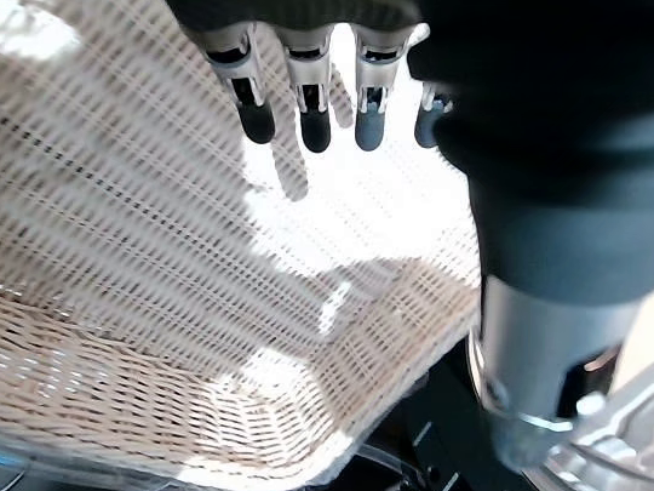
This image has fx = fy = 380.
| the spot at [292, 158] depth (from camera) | 22.5 centimetres. |
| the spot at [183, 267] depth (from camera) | 23.2 centimetres. |
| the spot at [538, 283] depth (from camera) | 6.2 centimetres. |
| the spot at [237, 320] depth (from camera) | 26.1 centimetres. |
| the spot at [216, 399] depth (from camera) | 26.9 centimetres. |
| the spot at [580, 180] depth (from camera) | 5.1 centimetres. |
